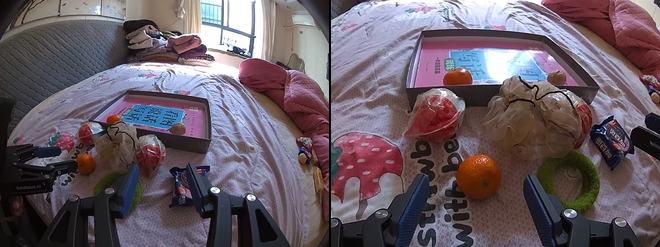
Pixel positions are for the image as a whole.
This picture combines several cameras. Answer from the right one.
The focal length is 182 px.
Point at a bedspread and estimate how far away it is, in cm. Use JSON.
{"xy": [334, 75], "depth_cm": 25.8}
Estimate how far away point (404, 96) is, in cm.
24.4
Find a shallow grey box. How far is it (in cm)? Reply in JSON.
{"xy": [539, 56], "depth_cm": 36.1}
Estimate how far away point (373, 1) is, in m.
0.652
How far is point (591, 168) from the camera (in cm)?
16.6
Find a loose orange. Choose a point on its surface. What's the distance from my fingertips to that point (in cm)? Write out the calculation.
Where the fingertips would meet: pixel (477, 177), depth ≈ 13.1 cm
Loose orange: pixel (478, 176), depth ≈ 15.2 cm
Ahead = object depth - fingertip depth = 15.2 - 13.1 = 2.1 cm
Right of the fingertips ≈ 0.1 cm
Down from the fingertips ≈ 0.5 cm
Straight-line distance = √(ahead² + right² + down²) = √(2.1² + 0.1² + 0.5²) = 2.2 cm
